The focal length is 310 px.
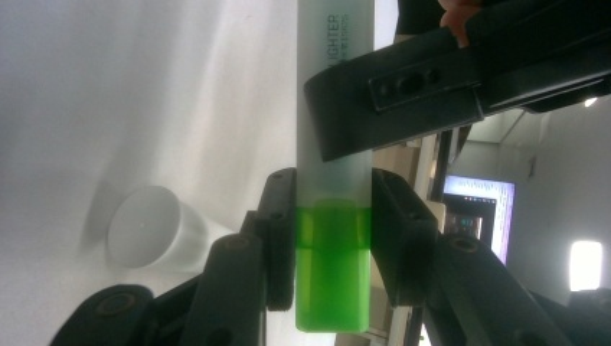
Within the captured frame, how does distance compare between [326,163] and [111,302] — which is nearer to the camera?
[111,302]

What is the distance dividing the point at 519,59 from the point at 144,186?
0.118 metres

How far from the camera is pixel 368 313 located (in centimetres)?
8.1

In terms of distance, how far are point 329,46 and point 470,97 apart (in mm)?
36

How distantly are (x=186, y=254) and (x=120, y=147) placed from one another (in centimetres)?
4.2

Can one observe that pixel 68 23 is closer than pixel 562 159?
Yes

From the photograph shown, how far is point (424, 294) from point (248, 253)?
1.62 inches

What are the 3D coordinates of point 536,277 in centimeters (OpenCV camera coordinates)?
(237.6, 107.3, 318.5)

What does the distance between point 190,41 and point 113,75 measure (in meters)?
0.039

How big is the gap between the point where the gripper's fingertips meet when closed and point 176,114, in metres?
0.069

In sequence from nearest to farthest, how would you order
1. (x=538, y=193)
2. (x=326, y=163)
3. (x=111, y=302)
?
(x=111, y=302), (x=326, y=163), (x=538, y=193)

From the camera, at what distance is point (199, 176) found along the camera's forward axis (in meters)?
0.143

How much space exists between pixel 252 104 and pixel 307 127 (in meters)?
0.104

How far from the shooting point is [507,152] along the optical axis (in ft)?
12.415

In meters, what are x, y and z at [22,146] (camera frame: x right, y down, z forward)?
(-0.072, -0.007, 0.079)

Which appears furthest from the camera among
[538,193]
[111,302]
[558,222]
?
[538,193]

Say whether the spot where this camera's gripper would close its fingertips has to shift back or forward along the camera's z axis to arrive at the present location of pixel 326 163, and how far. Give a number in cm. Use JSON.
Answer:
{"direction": "back", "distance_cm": 3.2}

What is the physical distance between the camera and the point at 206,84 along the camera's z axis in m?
0.140

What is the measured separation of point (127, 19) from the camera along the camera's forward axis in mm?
101

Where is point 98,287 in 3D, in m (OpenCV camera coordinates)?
(-0.069, 0.038, 0.104)

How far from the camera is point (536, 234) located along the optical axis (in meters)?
3.285

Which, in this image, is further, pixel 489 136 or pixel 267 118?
pixel 489 136

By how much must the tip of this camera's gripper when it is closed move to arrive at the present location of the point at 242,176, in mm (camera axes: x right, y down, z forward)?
(-44, -4, 65)

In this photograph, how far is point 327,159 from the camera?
0.071 metres

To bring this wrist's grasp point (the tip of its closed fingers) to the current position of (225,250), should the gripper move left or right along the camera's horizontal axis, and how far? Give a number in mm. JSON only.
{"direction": "left", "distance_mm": 25}

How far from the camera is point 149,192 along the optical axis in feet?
0.347

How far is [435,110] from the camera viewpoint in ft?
0.203
